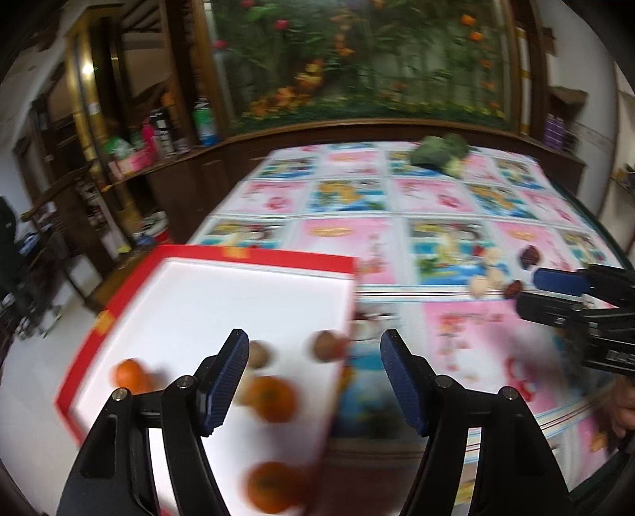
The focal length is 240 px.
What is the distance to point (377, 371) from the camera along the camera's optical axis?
6.68 inches

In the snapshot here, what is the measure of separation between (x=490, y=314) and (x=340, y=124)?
3.913 feet

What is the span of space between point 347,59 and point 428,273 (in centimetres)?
128.2

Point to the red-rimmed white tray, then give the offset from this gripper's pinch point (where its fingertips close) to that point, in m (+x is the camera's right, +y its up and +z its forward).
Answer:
(254, 256), offset (-0.064, 0.048, 0.125)

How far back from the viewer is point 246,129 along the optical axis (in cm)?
122.7

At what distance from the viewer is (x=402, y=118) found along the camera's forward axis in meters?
1.07

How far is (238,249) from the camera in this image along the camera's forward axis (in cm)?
25.6

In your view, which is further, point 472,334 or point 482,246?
point 482,246

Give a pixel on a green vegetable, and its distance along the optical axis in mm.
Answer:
(441,153), 404 mm

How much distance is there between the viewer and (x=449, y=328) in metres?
0.19

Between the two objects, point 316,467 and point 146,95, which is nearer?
point 316,467

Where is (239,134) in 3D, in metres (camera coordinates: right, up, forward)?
(-0.442, 0.794, 1.241)

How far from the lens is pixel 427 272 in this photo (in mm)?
240

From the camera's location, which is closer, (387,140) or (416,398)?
(416,398)

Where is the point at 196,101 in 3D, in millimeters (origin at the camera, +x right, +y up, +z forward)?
(-746, 1057, 1144)

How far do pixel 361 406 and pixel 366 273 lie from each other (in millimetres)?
138

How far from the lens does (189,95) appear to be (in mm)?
1087

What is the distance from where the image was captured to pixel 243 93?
1112 mm

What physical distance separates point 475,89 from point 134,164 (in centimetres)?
223.6
